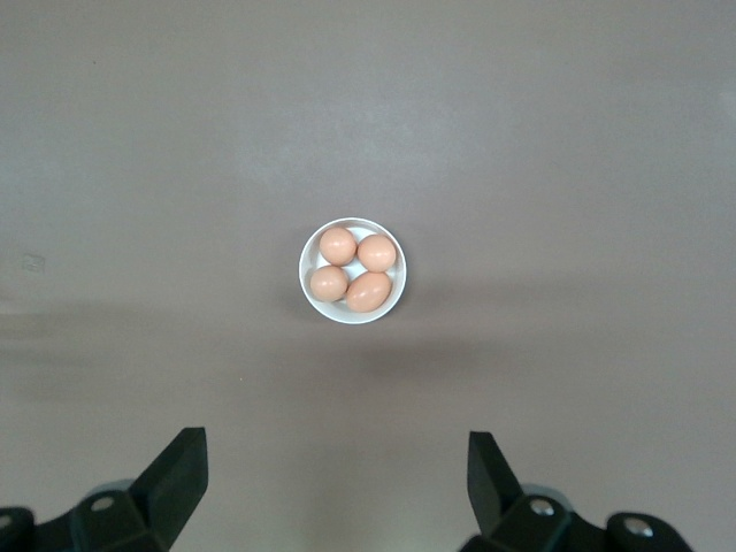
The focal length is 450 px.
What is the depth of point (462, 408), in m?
0.557
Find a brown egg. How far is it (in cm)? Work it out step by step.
Position in the image: (369, 290)
Edge pixels: (350, 309), (385, 274)
Span in the image = √((385 - 350)² + (309 - 274)²) = 49 px
True span ≈ 5.5 cm
Distance from the camera = focal length × true span / span in the image = 450 × 5.5 / 49 = 50.5 cm
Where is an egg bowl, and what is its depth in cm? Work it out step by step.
Position in the image: (361, 229)
Edge pixels: (299, 270), (405, 270)
Span in the image = 405 - 299 = 106 px
True span ≈ 11.9 cm
Distance from the camera = focal length × true span / span in the image = 450 × 11.9 / 106 = 50.5 cm
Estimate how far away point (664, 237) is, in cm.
50.9
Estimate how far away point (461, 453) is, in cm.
56.6
